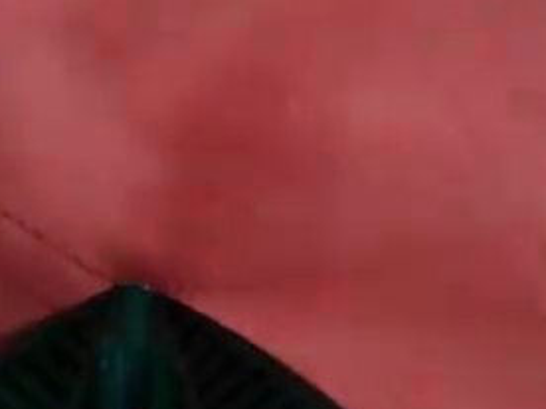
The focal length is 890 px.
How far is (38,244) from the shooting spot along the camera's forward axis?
0.121 m

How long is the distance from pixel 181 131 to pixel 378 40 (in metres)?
0.029

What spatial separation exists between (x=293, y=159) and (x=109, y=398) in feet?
0.136

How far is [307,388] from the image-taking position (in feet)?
0.355

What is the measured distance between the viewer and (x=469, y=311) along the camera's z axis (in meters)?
0.148

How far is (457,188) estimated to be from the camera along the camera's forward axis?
0.135 meters

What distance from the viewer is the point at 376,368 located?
0.488ft

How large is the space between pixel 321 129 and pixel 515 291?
0.045m

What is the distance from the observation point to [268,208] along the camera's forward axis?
131 mm

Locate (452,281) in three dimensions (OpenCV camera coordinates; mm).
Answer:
(28, 12, 144)

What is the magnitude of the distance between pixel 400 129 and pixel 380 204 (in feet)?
0.040

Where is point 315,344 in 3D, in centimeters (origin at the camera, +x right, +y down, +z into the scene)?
(0.7, 2.2, 14.5)

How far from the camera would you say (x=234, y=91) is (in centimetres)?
12.0

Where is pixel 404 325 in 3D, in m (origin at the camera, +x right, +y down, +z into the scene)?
(0.021, 0.019, 0.147)

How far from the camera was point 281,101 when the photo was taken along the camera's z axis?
0.122 m

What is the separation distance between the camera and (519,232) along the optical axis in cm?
14.1

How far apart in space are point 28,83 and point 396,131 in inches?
2.03
